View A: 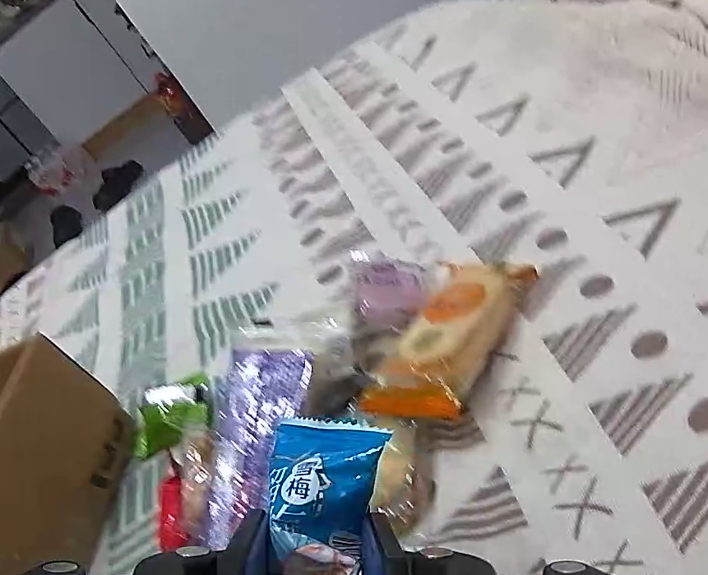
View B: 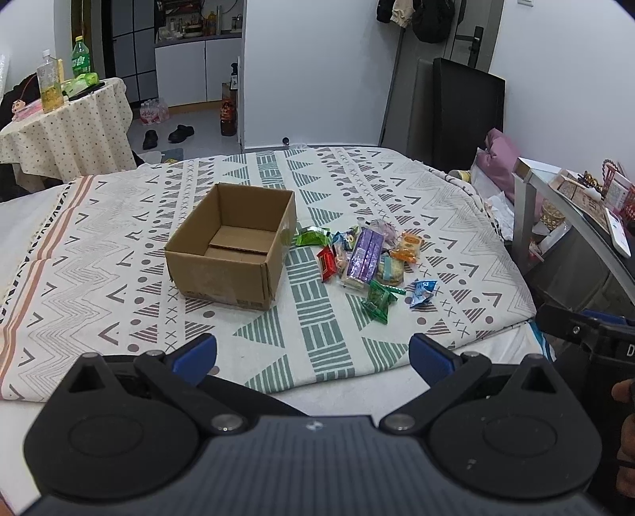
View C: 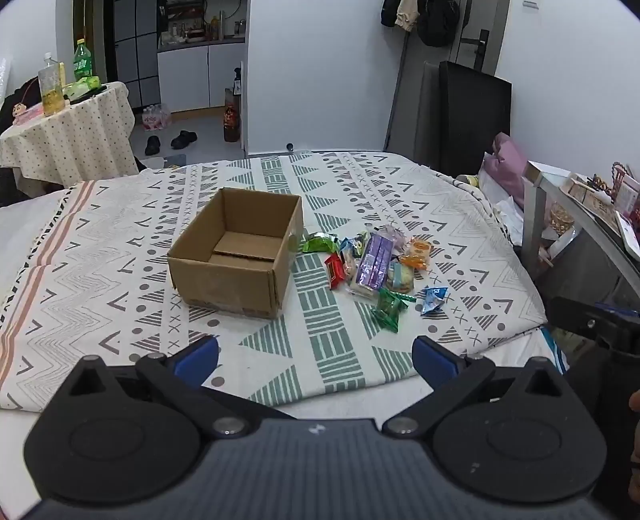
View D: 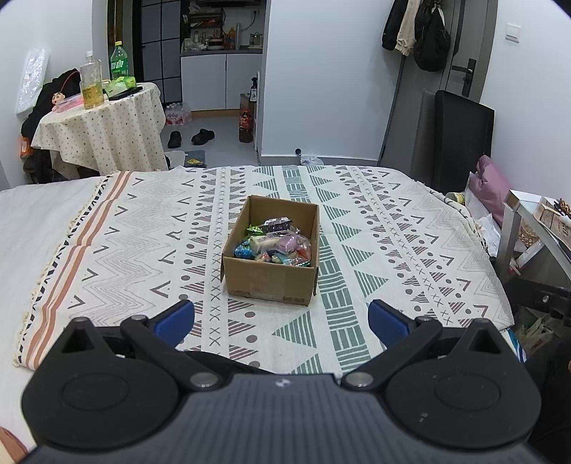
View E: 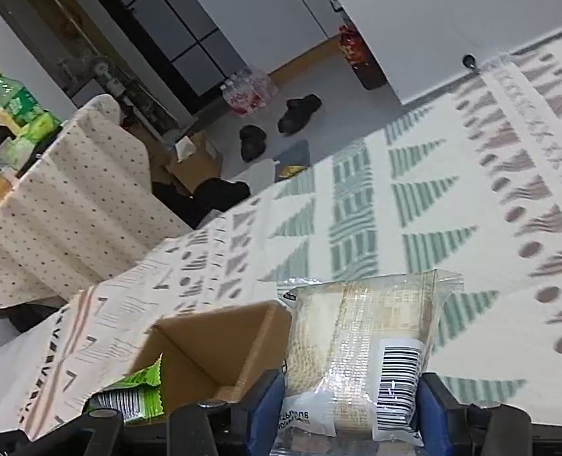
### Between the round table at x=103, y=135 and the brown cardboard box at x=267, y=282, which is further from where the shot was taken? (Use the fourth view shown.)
I think the round table.

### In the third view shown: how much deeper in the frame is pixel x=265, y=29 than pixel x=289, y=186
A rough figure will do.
Approximately 18 in.

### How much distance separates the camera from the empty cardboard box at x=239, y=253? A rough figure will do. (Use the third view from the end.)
Close to 20 in.

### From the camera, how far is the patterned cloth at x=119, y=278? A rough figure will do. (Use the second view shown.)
Roughly 18 in.

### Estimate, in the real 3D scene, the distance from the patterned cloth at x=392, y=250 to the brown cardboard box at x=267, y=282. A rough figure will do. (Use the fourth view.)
Roughly 13 in in a straight line.

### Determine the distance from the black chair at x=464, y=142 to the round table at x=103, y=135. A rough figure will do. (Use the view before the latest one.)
Close to 53 in.

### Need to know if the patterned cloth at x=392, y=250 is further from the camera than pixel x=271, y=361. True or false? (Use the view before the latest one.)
True

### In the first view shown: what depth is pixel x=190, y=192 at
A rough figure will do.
That's 24 in.

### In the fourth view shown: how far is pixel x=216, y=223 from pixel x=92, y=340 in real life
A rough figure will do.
Approximately 23 in.

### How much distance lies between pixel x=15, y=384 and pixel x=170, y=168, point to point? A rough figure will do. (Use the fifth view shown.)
~59 in

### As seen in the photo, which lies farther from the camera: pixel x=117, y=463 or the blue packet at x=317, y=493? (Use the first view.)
Pixel x=117, y=463 is deeper.

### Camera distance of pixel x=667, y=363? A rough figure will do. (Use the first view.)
9 in.

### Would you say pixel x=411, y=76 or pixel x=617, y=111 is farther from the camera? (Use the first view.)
Pixel x=411, y=76 is the farther one.

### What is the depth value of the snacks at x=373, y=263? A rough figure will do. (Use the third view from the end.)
It's roughly 19 in from the lens.

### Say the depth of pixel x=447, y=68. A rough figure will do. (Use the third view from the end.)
It's roughly 28 in from the lens.

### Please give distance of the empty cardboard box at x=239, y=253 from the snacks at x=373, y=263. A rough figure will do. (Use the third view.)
approx 9 in

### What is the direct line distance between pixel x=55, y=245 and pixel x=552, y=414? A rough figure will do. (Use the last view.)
39 in or so.

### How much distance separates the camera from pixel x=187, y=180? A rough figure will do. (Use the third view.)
I'd estimate 28 in.

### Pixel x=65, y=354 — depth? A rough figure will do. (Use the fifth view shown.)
Somewhere near 31 in.

